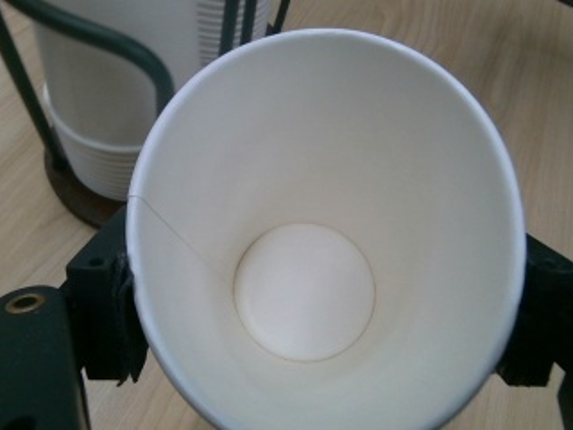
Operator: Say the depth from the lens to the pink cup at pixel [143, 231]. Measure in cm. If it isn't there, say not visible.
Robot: not visible
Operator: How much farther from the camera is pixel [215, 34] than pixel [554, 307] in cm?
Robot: by 10.3 cm
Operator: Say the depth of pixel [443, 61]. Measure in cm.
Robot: Close to 35.1 cm.
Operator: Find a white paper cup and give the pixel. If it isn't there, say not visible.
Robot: [328, 233]
